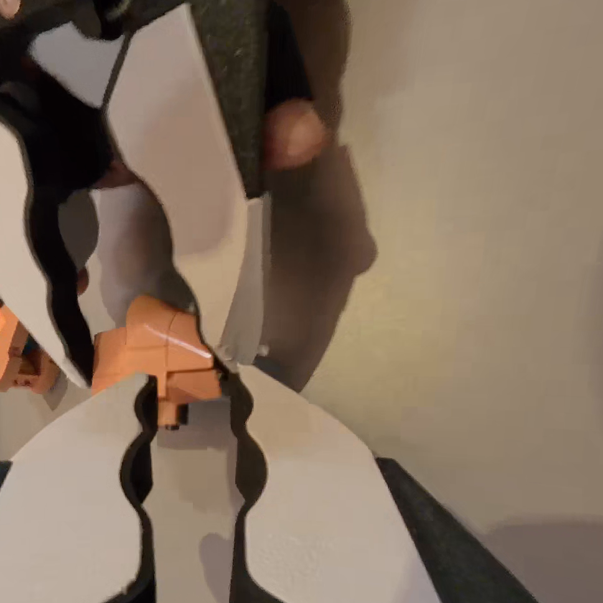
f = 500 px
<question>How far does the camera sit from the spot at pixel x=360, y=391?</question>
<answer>18.0 cm</answer>
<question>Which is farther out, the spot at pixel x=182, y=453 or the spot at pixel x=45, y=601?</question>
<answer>the spot at pixel x=182, y=453</answer>
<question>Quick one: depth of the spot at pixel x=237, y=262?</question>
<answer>13.2 cm</answer>
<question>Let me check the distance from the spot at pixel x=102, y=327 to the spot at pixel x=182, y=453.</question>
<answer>6.7 cm</answer>
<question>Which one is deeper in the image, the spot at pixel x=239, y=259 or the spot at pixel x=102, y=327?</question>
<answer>the spot at pixel x=102, y=327</answer>
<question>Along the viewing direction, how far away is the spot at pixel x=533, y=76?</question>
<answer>19.1 cm</answer>
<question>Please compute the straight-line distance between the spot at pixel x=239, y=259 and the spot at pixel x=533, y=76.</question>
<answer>11.5 cm</answer>
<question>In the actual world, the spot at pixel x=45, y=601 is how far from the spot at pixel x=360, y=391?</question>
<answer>13.5 cm</answer>
